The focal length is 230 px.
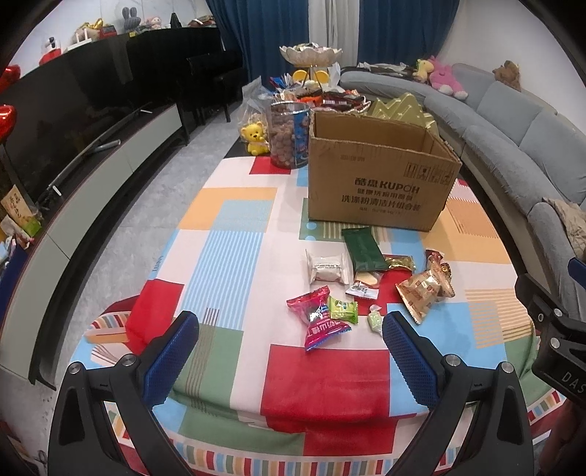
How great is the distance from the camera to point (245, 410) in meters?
0.21

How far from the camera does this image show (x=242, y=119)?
544 mm

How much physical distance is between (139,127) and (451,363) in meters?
1.65

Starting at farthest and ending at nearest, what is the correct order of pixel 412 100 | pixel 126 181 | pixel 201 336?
pixel 126 181
pixel 412 100
pixel 201 336

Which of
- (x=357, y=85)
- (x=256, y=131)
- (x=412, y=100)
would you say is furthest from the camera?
(x=357, y=85)

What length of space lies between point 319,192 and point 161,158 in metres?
1.58

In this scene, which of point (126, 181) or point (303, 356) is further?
point (126, 181)

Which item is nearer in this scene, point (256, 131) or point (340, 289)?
point (340, 289)

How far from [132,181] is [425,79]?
283.8 cm

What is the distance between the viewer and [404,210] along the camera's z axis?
33.4cm

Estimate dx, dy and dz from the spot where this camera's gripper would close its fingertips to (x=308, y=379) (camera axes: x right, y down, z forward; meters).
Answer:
(0.022, 0.119, 0.104)

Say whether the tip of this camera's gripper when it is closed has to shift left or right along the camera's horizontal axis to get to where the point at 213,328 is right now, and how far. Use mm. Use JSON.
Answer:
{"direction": "left", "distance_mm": 104}

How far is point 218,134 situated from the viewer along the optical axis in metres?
1.68

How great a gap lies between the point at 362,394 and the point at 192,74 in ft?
6.41

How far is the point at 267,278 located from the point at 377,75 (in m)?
2.10

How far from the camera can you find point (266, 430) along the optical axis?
0.21 meters

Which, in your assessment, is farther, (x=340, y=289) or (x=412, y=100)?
(x=412, y=100)

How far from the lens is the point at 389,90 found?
1426mm

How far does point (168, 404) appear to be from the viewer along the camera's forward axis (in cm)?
18.3

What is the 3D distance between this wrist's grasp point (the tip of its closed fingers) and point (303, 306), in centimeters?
14.7

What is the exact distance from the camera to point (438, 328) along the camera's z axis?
0.26 metres

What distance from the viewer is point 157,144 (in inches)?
48.42

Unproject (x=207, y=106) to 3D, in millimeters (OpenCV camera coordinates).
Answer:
(-801, -1384, 1756)

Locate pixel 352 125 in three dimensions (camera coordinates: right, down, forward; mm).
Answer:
(117, -234, 370)

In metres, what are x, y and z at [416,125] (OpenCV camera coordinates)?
(0.245, -0.241, 0.341)

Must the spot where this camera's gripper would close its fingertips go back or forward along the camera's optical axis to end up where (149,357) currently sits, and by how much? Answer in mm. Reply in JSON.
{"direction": "back", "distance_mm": 62}

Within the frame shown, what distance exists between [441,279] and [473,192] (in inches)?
53.04
